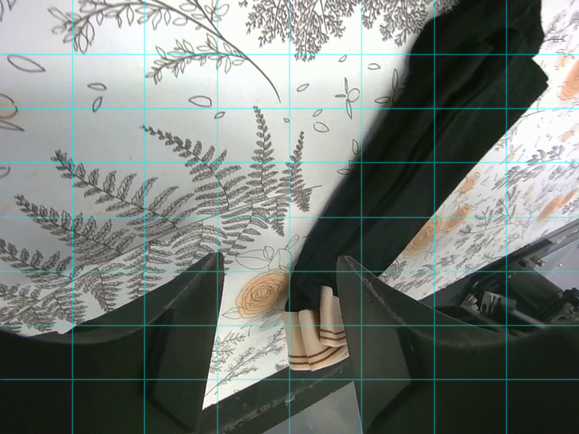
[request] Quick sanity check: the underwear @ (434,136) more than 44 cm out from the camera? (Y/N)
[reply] N
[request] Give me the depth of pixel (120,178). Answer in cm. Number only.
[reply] 12.9
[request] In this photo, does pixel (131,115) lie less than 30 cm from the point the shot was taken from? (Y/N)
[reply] Y
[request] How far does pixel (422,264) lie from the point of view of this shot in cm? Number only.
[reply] 32.6
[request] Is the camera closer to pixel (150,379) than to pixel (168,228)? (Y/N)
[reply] Y
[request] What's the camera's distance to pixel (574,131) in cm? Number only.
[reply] 32.9
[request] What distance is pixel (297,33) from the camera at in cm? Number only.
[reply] 13.1
